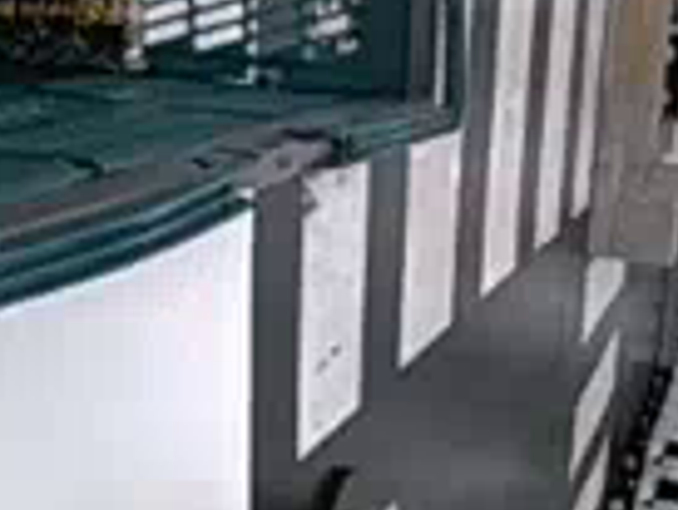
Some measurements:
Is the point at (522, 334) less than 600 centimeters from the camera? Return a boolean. true
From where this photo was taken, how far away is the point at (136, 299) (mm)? 558 millimeters
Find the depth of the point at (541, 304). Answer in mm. 5368 millimeters
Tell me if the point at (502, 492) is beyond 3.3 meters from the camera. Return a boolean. true
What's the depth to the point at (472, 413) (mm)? 4333 millimeters
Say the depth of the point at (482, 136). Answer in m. 3.95 meters
